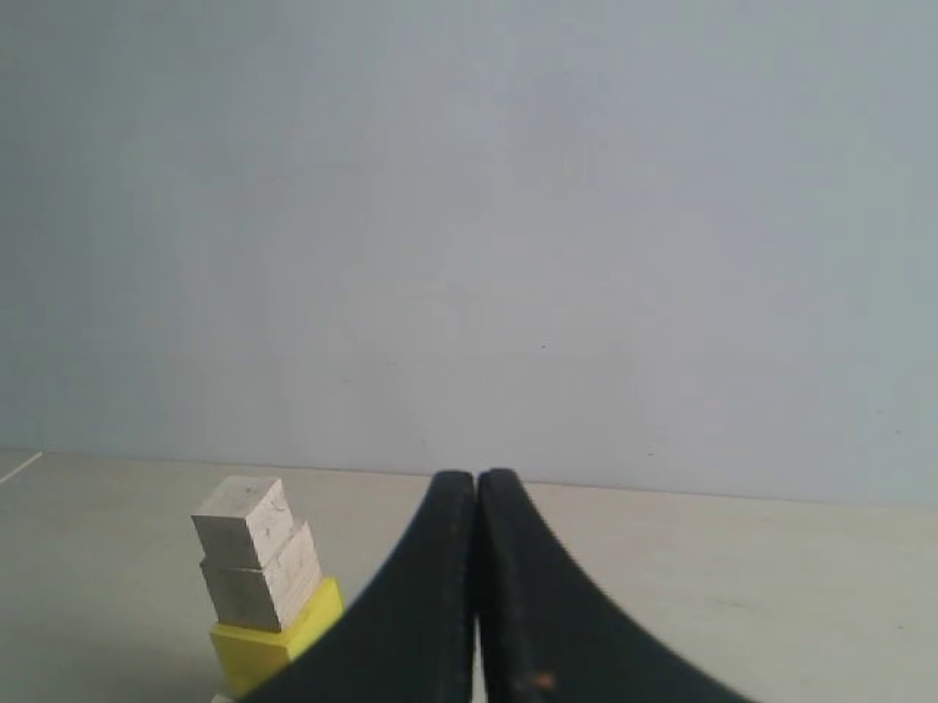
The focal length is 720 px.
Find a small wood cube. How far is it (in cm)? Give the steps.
Location: (242, 520)
Edges: (230, 476), (257, 568)
Apparent span = √((257 - 230)² + (568 - 476)²) = 96 px
Physical span ≈ 5.7 cm
Depth = focal length × physical span / apparent span = 720 × 5.7 / 96 = 42.8 cm
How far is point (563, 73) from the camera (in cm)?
57.9
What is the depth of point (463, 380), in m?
0.73
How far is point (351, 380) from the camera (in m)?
0.78
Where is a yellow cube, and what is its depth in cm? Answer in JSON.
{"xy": [252, 655], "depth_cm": 45.4}
